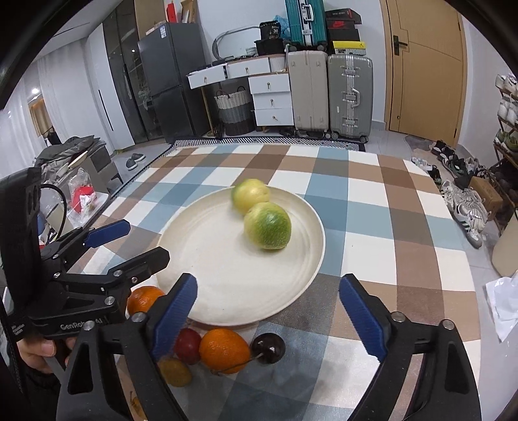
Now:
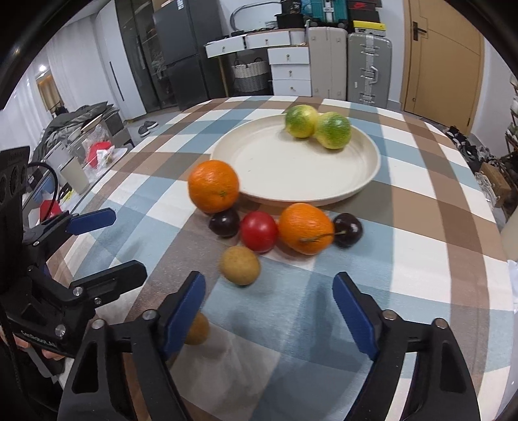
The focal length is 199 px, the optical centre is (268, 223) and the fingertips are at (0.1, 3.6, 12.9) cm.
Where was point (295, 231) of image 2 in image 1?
[211, 358]
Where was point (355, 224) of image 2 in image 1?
[275, 347]
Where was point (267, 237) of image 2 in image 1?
[193, 353]
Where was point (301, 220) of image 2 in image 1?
[216, 350]
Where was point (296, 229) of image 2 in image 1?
[211, 357]
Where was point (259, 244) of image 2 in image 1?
[188, 356]
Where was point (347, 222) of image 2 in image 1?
[266, 345]
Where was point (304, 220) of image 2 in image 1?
[219, 350]
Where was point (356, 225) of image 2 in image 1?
[275, 347]
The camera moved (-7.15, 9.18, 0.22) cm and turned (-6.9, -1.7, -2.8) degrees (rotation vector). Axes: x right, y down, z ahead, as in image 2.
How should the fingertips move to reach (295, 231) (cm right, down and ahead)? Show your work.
In image 1: (211, 358)
Lens distortion: too large to triangulate
Depth ≈ 15.2 cm
Right of the camera = (x - centre x) · depth / focal length = (295 - 268) · 15.2 / 199 = 2.1 cm
Down from the camera = (y - centre y) · depth / focal length = (231 - 223) · 15.2 / 199 = 0.6 cm
From the fingertips = (right, down, depth) - fingertips = (2.1, 0.6, 15.2) - (0.1, 3.6, 12.9) = (2.0, -3.0, 2.3) cm
Would the fingertips close on that exact spot? no
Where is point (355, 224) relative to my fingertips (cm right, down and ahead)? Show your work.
In image 1: (275, 347)
Lens distortion: too large to triangulate
Depth ≈ 16.7 cm
Right of the camera ≈ 7.8 cm
Down from the camera ≈ 0.1 cm
From the fingertips = (right, down, depth) - fingertips = (7.8, 0.1, 16.7) - (0.1, 3.6, 12.9) = (7.7, -3.5, 3.8) cm
Would the fingertips close on that exact spot? no
